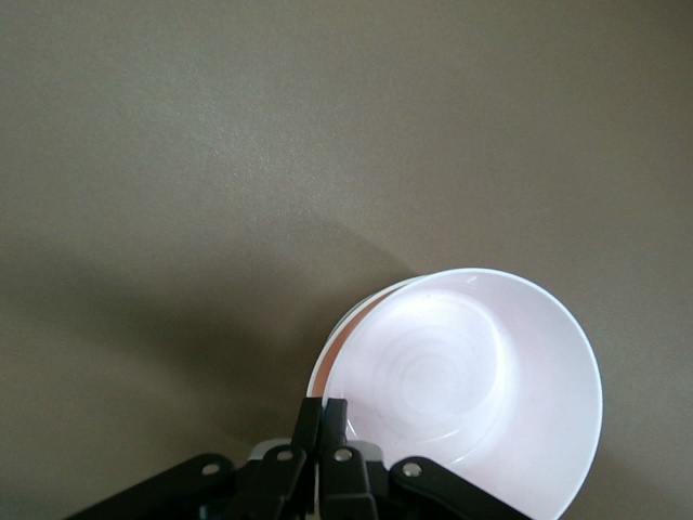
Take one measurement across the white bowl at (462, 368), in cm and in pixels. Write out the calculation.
Actual size ≈ 11.6 cm
Edges: (335, 329), (600, 424)
Size in the image = √((600 - 335)² + (424 - 329)²) = 282 px
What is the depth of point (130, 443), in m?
0.201
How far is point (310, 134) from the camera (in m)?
0.207
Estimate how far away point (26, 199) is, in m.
0.183
